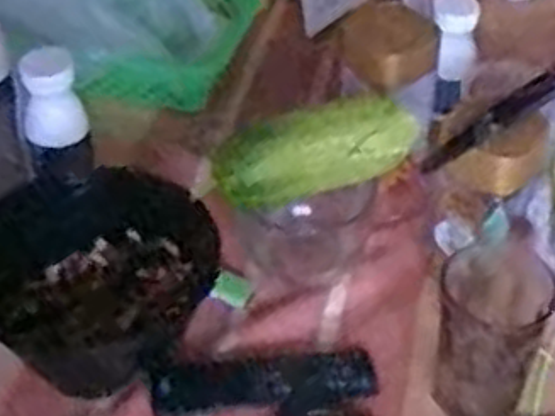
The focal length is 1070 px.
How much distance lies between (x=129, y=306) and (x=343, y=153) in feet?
0.58

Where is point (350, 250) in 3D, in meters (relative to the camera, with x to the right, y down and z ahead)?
(0.054, 0.031, 0.782)

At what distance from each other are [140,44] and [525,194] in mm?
378

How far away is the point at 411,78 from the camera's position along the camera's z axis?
784mm

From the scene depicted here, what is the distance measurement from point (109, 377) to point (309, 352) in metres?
0.13

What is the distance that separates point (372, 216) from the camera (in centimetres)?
78.7

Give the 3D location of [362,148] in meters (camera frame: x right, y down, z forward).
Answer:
(0.059, -0.041, 0.723)

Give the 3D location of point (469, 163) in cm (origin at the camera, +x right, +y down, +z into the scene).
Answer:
(12.4, -2.8, 67.7)

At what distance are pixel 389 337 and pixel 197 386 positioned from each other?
13.5cm

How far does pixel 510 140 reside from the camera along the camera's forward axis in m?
0.69

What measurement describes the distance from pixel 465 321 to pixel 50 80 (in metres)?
0.36

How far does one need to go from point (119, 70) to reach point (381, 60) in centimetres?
23.9

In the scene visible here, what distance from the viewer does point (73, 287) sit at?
73.9 cm

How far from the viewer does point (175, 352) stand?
2.405 ft

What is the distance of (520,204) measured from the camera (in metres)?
0.73

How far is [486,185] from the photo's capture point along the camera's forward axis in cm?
69.5

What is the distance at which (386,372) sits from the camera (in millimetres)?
721

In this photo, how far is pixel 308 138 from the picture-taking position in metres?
0.71
